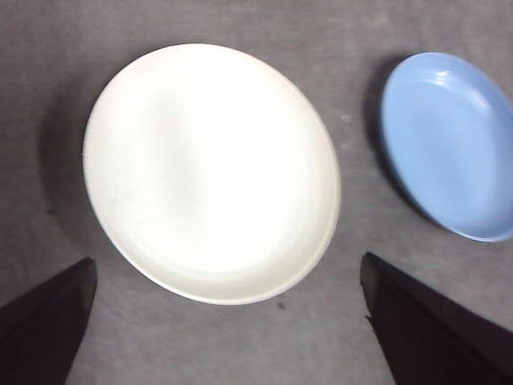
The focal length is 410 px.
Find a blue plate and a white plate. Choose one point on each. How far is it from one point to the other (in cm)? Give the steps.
Blue plate: at (451, 145), depth ≈ 43.9 cm
White plate: at (212, 172), depth ≈ 33.4 cm
Difference in the image plane ≈ 25.2 cm
Depth difference = 43.9 - 33.4 = 10.5 cm
Straight-line distance = √(difference in the image plane² + depth difference²) = √(25.2² + 10.5²) = 27.3 cm
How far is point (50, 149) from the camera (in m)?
0.295
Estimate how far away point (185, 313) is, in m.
0.296
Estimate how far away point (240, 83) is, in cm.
35.7
